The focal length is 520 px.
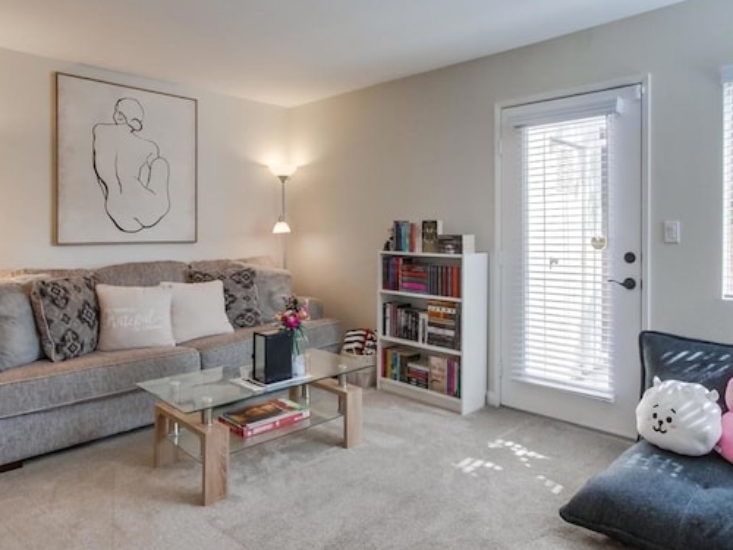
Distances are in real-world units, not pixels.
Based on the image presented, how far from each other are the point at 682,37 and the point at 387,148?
216cm

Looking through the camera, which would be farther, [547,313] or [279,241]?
[279,241]

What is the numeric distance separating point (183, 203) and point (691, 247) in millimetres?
3676

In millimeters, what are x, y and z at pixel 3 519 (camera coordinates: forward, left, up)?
(2298, 1470, -991)

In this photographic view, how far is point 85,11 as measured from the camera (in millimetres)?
2849

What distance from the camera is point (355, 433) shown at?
2908mm

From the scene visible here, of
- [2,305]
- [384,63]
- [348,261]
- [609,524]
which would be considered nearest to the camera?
[609,524]

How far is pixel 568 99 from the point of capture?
3.00 meters

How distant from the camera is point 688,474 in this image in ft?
6.50

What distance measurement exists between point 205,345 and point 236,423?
3.29 ft

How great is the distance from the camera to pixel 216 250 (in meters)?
4.60

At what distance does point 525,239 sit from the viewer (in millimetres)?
3272

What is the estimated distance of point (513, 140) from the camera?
3283 mm

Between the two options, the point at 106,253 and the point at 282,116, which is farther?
the point at 282,116

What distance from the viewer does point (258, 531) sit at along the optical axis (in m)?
2.14

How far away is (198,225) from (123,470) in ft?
7.38

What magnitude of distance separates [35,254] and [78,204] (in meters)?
0.43

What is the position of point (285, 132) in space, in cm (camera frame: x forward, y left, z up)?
(500, 77, 138)

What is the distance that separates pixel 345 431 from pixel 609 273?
1.73 meters

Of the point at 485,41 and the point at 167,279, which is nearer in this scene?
the point at 485,41

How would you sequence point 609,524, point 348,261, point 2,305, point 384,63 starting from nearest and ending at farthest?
point 609,524
point 2,305
point 384,63
point 348,261

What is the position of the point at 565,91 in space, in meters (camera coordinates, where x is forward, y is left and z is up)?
(3.01, -1.21, 1.11)

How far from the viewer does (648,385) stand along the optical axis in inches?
97.3
